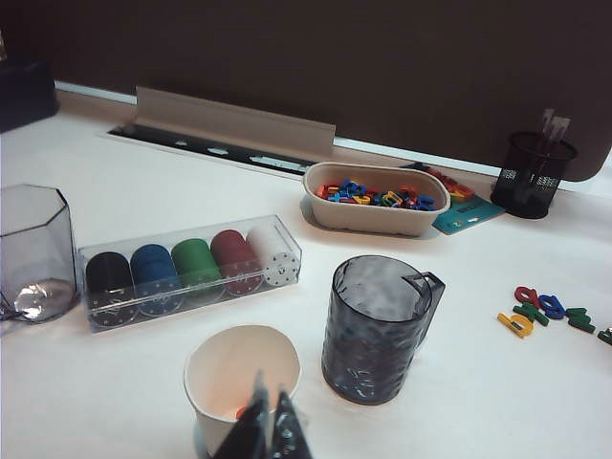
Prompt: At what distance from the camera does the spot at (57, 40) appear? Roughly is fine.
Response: ~818 mm

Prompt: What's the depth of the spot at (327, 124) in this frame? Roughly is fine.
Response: ~722 mm

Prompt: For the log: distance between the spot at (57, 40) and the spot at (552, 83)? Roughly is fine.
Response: ~857 mm

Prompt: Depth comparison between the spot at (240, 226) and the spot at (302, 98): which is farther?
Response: The spot at (302, 98)

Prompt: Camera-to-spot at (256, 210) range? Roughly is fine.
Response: ~582 mm

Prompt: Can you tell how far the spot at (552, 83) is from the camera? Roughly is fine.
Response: ~631 mm

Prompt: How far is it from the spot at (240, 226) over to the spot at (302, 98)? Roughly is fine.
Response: ~350 mm

